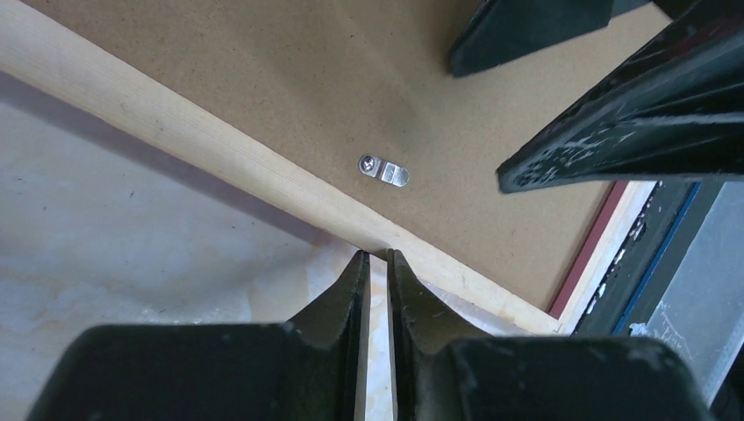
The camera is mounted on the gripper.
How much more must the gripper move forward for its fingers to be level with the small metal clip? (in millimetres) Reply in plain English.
About 29 mm.
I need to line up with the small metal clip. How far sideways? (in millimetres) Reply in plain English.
1 mm to the left to line up with the small metal clip.
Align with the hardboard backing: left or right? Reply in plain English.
My answer: left.
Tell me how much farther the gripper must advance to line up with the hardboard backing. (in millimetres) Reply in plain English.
The hardboard backing: 36 mm.
